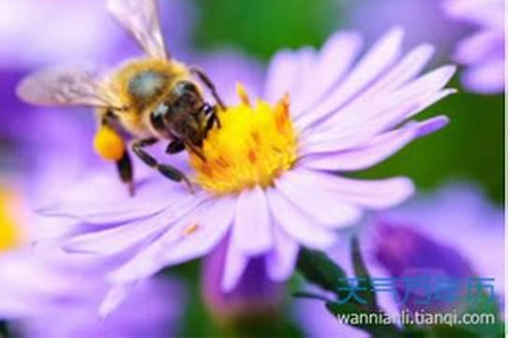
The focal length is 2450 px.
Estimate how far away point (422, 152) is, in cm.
21.9
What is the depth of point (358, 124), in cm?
14.1
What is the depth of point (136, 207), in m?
0.14
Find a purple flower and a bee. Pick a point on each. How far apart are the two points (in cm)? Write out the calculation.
Purple flower: at (272, 167), depth ~ 14.7 cm
Bee: at (135, 86), depth ~ 15.7 cm
Gap in the image plane ~ 1.0 cm
Depth gap = 15.7 - 14.7 = 1.0 cm
Distance = sqrt(gap in the image plane**2 + depth gap**2) = sqrt(1.0**2 + 1.0**2) = 1.4 cm
